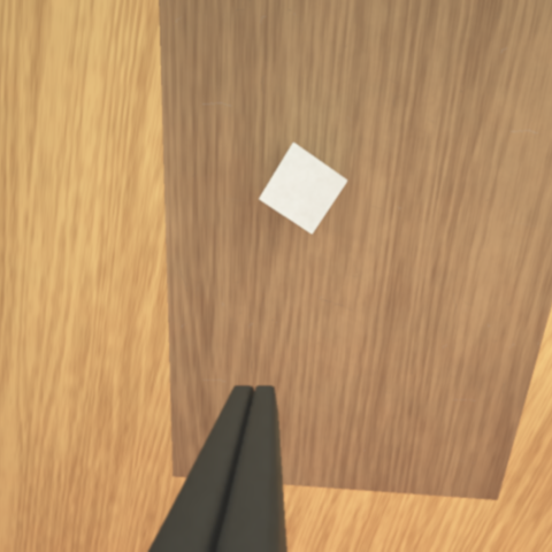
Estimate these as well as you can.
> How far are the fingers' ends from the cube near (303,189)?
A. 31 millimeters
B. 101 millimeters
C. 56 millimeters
B
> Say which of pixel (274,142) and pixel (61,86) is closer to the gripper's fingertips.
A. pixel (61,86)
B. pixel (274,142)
B
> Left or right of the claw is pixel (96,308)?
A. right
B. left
B
